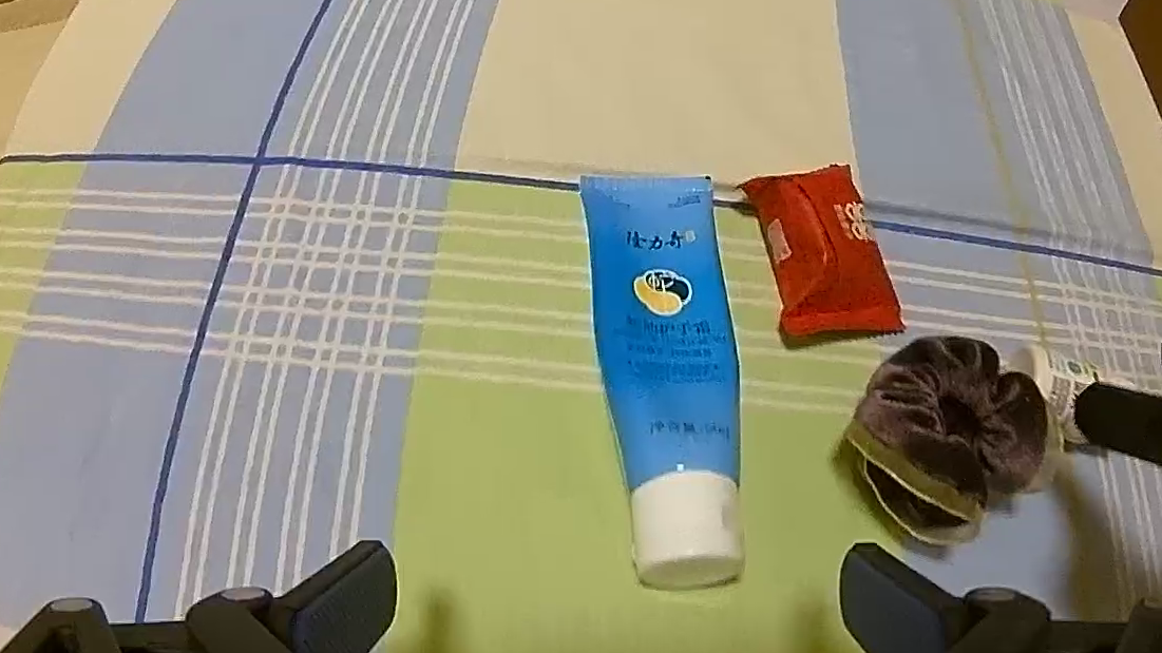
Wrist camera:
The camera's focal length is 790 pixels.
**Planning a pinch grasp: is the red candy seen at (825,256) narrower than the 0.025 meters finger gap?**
no

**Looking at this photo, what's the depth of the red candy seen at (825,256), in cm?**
Depth: 24.1 centimeters.

